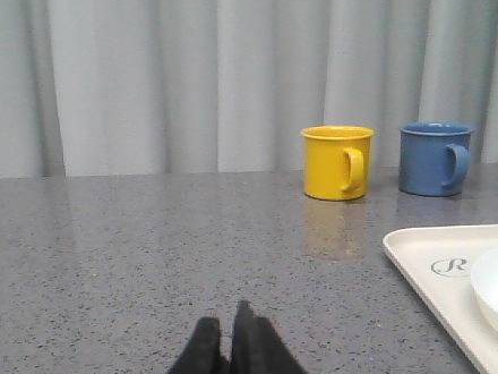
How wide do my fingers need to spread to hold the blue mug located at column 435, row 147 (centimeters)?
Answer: 7.0 cm
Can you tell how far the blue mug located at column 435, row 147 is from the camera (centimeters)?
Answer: 56.0 cm
